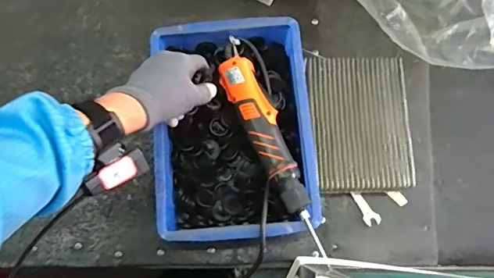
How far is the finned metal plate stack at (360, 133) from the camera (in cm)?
64.0
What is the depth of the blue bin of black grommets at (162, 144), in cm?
60.7
